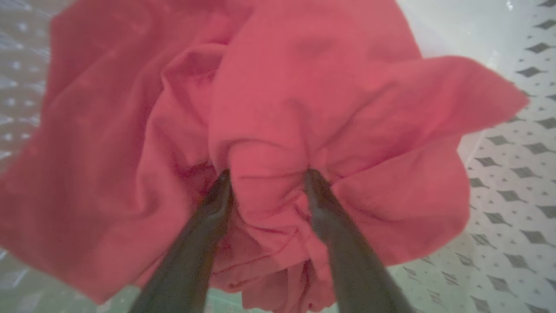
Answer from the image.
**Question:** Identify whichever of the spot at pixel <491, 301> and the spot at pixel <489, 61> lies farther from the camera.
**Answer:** The spot at pixel <489, 61>.

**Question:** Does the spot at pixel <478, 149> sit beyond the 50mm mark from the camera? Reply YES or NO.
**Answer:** YES.

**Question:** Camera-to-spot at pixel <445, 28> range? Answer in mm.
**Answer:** 111mm.

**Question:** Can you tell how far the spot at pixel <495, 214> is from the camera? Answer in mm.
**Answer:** 102mm.

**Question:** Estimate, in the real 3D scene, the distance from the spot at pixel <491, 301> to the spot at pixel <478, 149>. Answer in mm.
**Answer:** 76mm.

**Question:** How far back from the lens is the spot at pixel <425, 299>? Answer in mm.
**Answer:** 115mm.

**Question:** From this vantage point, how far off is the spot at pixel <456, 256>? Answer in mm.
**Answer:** 111mm.

